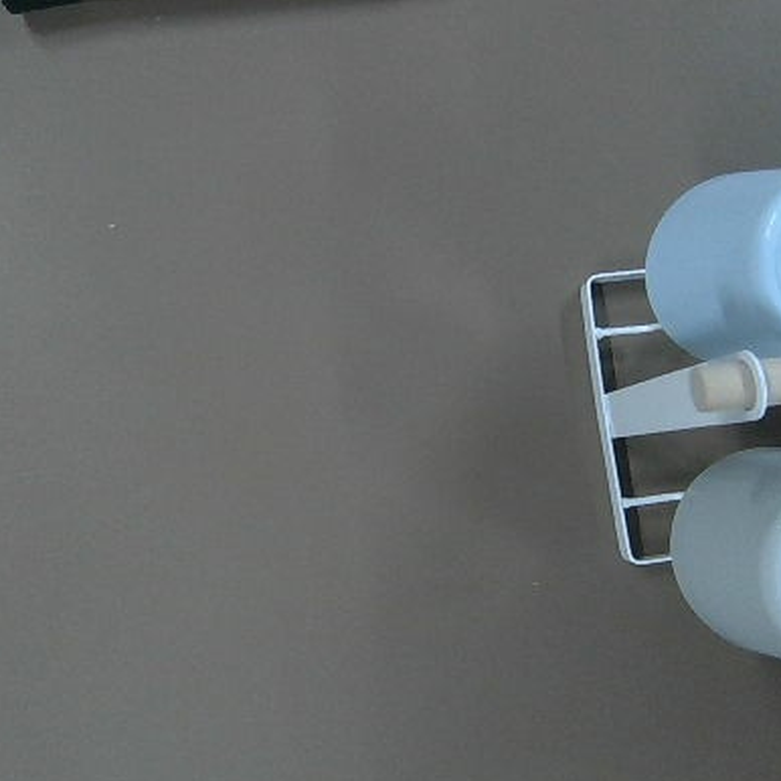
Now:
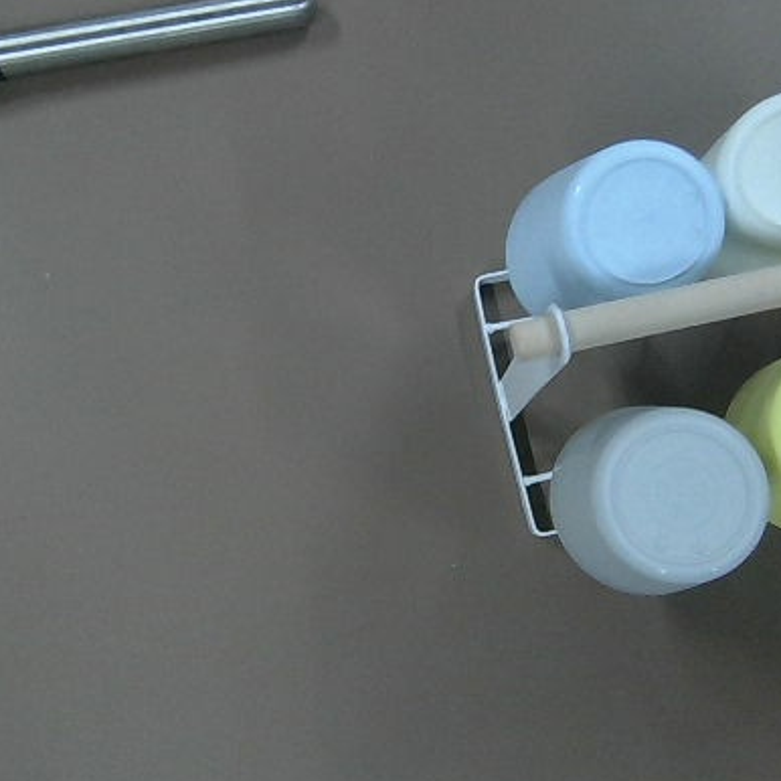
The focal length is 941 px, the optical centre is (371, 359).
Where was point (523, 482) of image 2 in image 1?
[620, 503]
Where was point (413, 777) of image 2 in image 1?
out of view
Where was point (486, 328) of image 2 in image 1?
[595, 333]
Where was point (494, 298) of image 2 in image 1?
[603, 299]
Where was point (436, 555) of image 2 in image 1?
[517, 574]
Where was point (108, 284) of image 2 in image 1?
[179, 244]
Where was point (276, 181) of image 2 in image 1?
[373, 146]
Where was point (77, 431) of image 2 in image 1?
[136, 404]
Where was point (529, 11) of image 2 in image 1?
out of view
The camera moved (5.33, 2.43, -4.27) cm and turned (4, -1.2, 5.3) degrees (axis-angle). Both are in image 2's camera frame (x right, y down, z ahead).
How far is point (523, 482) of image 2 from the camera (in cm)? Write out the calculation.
Same point in image 1: (620, 503)
Lens distortion: small
Corrected for the turn = (620, 503) rotated by (-4, 1.2, -5.3) degrees = (660, 547)
Disparity in x = 660 − 523 = 137 px
Pixels from centre = 660 − 371 = 289 px
Depth = (focal length × move right − pixels from centre × move ahead) ÷ disparity = (941 × 5.33 − 289 × (-4.27)) ÷ 137 = (5015.53 − (-1234.03)) ÷ 137 = 6249.56 ÷ 137 = 45.6 cm
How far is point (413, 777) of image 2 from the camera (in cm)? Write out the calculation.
Same point in image 1: out of view, so can't triangulate
Depth ≈ 44.1 cm
